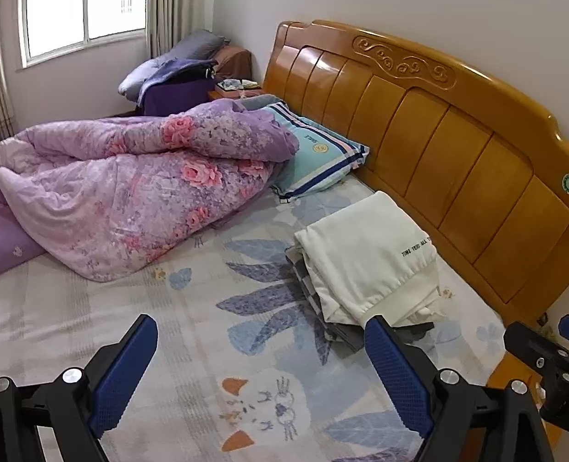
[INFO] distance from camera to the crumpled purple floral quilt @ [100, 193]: 27.2 in
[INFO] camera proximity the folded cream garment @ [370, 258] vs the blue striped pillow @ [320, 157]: The folded cream garment
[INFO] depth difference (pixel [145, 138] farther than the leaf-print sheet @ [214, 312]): 4.7 in
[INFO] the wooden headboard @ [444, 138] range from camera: 27.5 in
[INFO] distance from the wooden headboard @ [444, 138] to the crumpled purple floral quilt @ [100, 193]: 39.8 in
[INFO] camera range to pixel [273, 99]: 47.2 in
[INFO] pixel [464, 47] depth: 22.5 in
